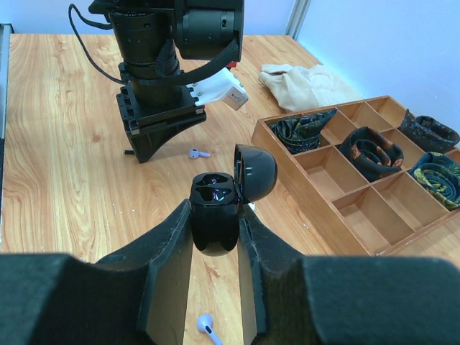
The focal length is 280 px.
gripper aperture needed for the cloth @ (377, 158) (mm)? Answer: Looks like 82mm.
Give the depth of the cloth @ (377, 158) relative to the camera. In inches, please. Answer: Maybe 17in.
